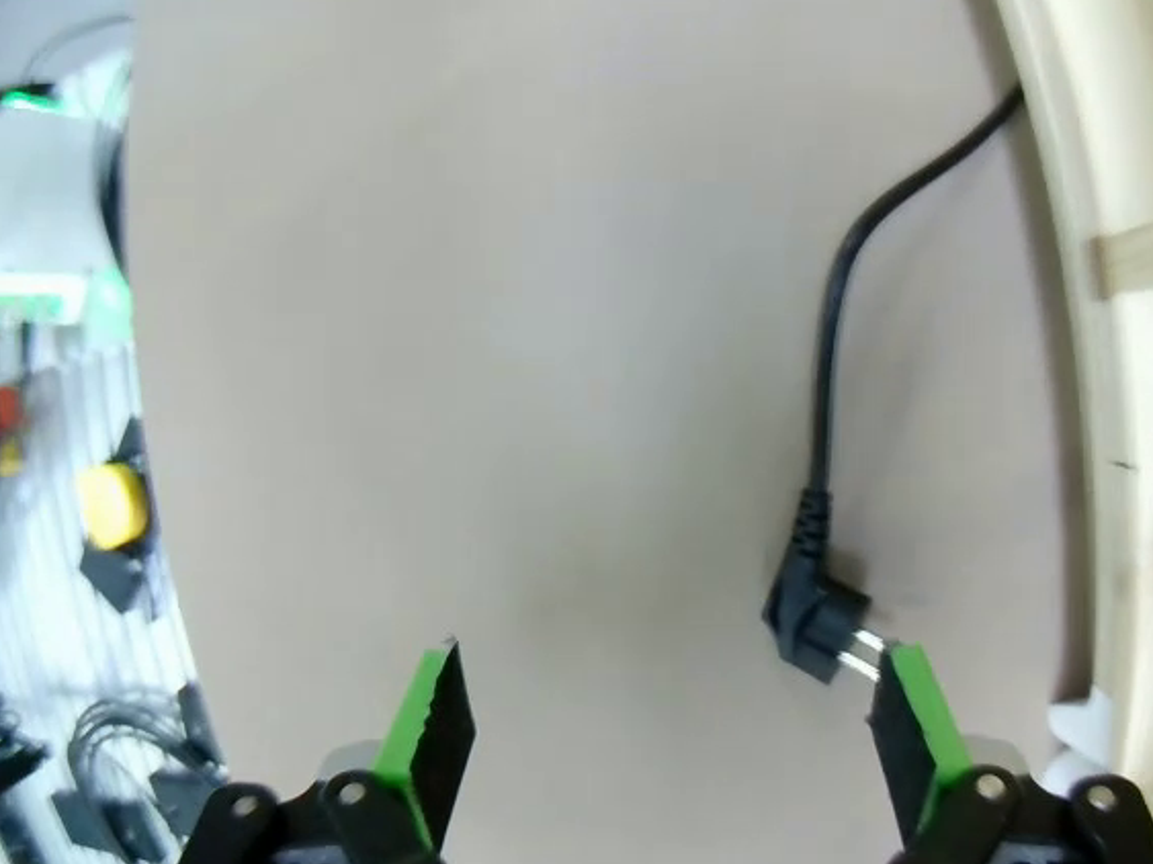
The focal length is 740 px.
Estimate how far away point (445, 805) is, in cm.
11.3
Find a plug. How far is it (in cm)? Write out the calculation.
Pixel: (814, 613)
Edges: (806, 490), (822, 680)
Span in the image = √((822 − 806)² + (680 − 490)²) = 191 px
Actual span ≈ 6.9 cm
Depth = focal length × actual span ÷ span in the image = 740 × 6.9 ÷ 191 = 26.7 cm
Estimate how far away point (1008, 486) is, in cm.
26.5
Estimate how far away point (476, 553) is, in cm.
29.0
